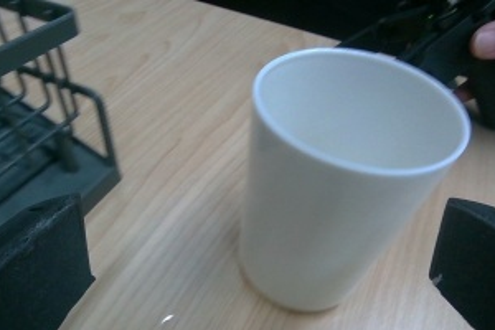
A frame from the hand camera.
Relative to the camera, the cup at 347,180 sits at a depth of 4.2 in.
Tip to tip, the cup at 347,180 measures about 4.4 in.
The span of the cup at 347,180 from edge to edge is 2.7 in.
